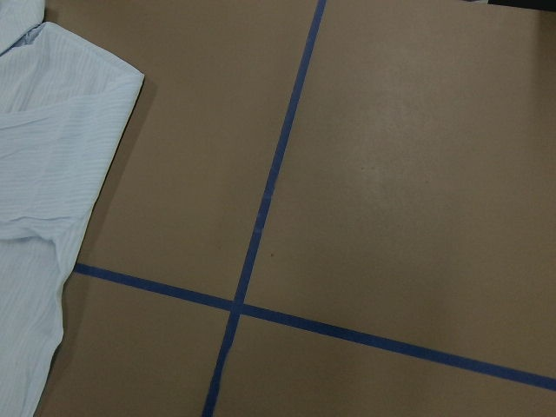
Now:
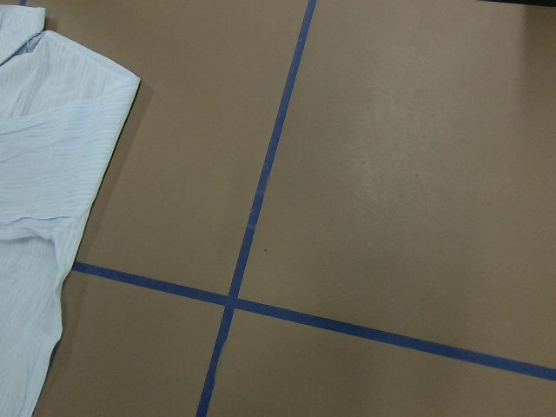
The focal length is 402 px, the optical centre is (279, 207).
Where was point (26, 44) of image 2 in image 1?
[25, 36]
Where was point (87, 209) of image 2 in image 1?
[88, 210]
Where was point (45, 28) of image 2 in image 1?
[45, 19]
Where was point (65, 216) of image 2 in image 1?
[66, 217]
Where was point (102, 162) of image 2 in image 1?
[105, 160]
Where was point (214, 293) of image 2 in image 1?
[219, 298]
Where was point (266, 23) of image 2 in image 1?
[274, 21]
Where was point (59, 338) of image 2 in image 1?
[60, 341]
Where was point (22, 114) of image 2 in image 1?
[21, 108]
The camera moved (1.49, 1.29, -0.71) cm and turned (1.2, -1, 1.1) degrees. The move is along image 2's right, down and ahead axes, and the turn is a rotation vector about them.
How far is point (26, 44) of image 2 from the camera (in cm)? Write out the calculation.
In image 1: (25, 36)
Lens distortion: small
With the camera's turn undone = (25, 36) rotated by (-1.2, 1, -1.1) degrees = (34, 52)
Shift in x = 34 - 26 = 8 px, too small to triangulate
Depth by eye: about 52.9 cm
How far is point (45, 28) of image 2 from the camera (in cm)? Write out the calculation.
In image 1: (45, 19)
Lens distortion: small
With the camera's turn undone = (45, 19) rotated by (-1.2, 1, -1.1) degrees = (53, 35)
Shift in x = 53 - 45 = 8 px, too small to triangulate
Depth by eye: about 53.9 cm
